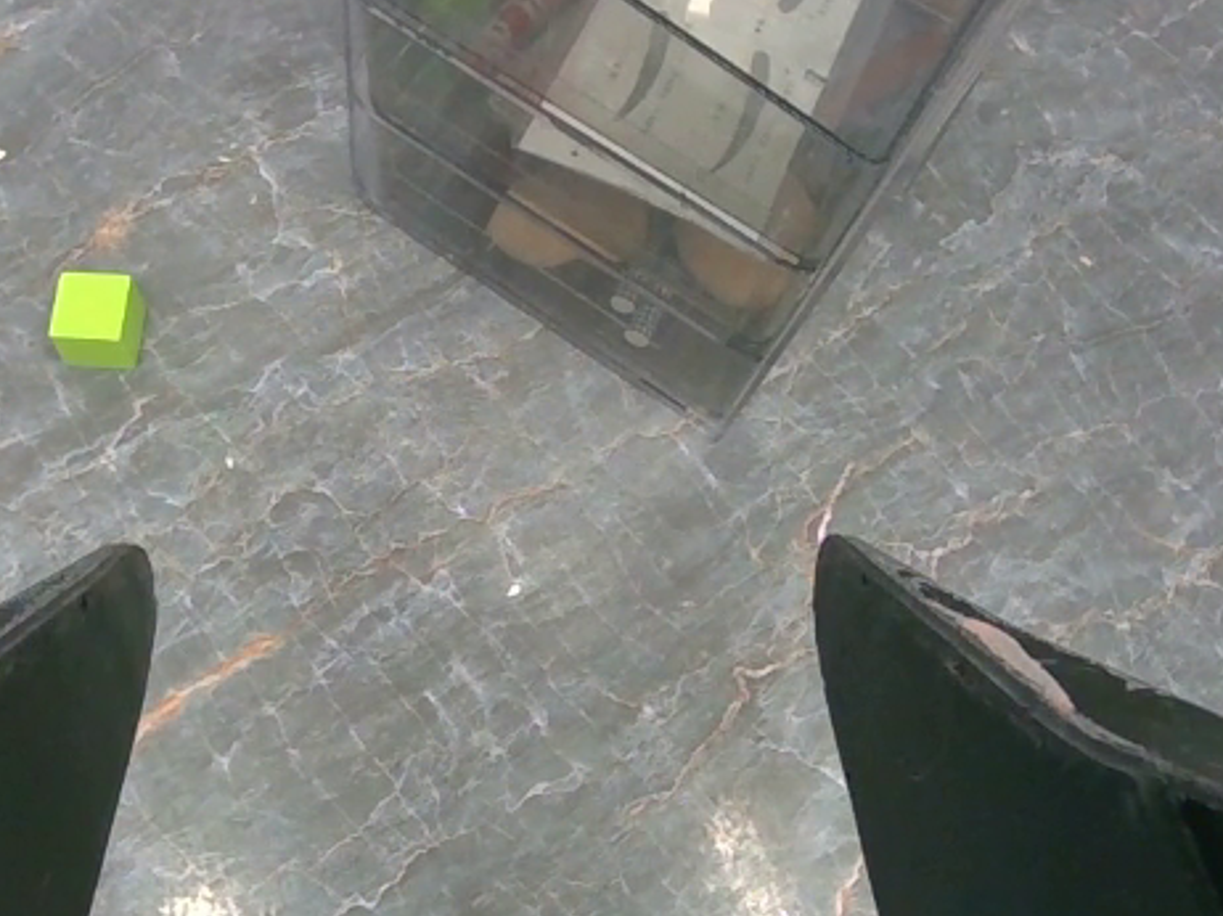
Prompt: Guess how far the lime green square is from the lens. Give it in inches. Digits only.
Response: 15.1

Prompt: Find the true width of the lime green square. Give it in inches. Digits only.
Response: 1.1

